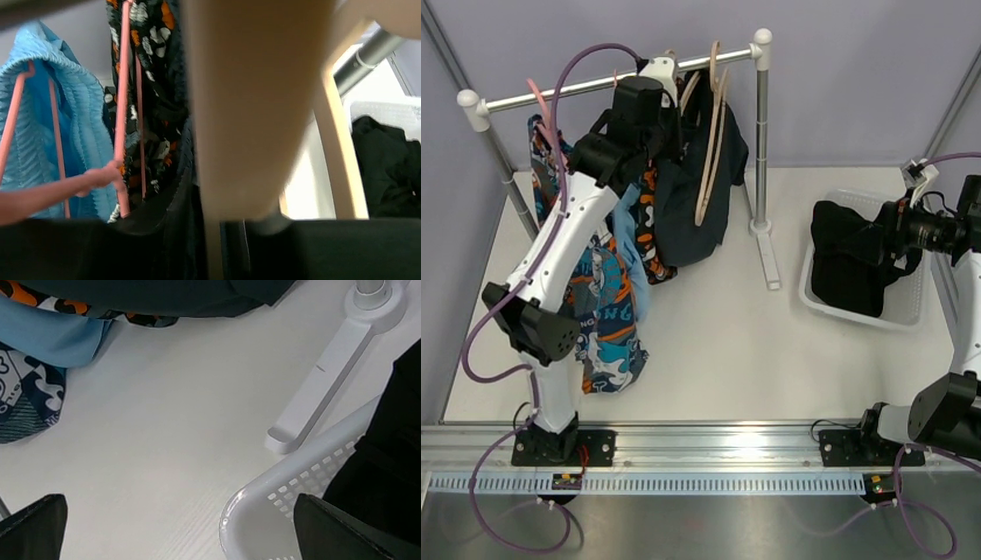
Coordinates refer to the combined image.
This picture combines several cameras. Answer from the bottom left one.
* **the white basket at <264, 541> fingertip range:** 8.6 in.
